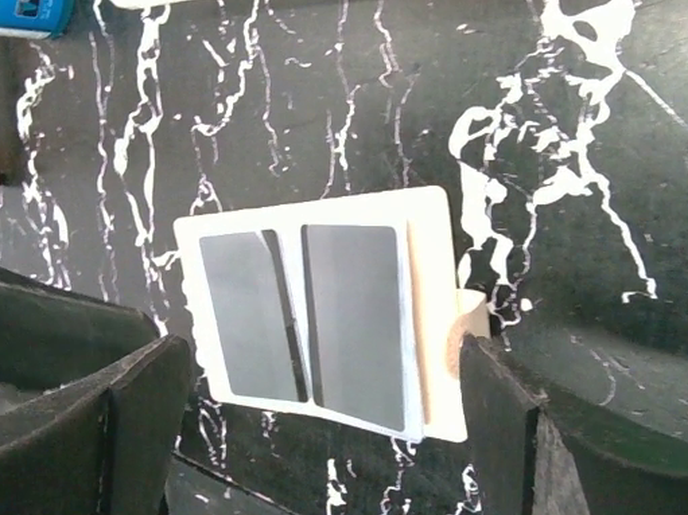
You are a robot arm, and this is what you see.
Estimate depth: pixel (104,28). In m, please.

About 0.326 m.

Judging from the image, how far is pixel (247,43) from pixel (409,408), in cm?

Looks like 17.7 cm.

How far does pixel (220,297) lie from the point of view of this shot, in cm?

Maybe 29.5 cm.

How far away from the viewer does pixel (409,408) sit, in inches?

It's 9.5 in away.

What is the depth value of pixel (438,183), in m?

That's 0.227 m.

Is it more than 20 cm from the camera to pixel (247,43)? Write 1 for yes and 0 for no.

1

